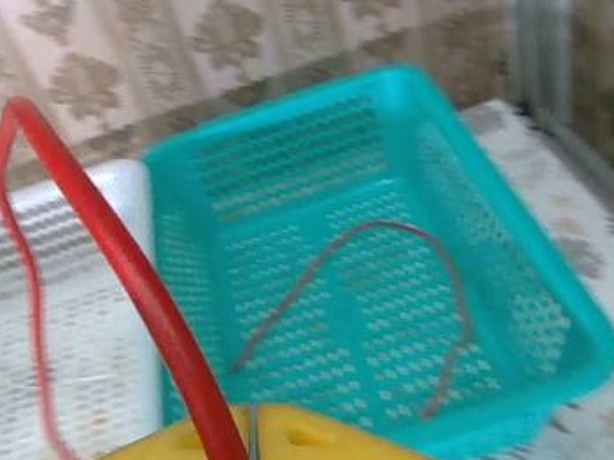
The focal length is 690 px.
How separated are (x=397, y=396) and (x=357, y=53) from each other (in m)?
0.333

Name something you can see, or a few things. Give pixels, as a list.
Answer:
- thin dark cable [380,226]
- thin red cable [126,275]

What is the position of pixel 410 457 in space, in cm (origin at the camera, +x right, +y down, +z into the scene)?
(1.1, 2.5, 7.7)

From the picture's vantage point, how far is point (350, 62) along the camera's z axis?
66.4cm

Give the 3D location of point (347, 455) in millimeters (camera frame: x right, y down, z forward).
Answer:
(4, 24, 77)

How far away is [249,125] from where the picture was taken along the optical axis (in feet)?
1.991

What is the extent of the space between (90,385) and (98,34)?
0.302 metres

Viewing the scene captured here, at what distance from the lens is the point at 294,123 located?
0.615 m

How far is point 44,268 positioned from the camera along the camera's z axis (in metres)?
0.630

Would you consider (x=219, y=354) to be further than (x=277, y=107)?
No

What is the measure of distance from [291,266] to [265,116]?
135mm

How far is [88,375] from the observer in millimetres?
564

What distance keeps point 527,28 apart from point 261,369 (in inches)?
16.17

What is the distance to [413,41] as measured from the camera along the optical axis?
66.6 cm

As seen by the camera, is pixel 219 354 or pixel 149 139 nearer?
pixel 219 354

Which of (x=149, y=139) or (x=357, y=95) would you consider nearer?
(x=357, y=95)

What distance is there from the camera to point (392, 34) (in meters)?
0.656

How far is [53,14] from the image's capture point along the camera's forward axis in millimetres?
561
